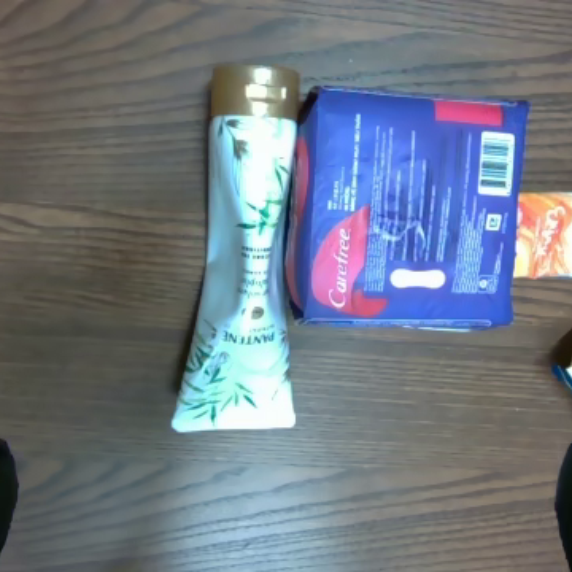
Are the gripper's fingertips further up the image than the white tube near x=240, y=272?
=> No.
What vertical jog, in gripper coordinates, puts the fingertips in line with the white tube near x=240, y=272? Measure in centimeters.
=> 4.4 cm down.
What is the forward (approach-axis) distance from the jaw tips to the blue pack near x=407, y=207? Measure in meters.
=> 0.188 m.
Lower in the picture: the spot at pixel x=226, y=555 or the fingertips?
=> The spot at pixel x=226, y=555.
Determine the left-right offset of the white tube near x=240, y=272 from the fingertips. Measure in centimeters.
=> 2.1 cm to the left.
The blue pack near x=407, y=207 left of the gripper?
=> No.
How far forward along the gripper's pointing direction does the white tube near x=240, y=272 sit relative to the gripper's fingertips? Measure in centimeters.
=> 18.4 cm.
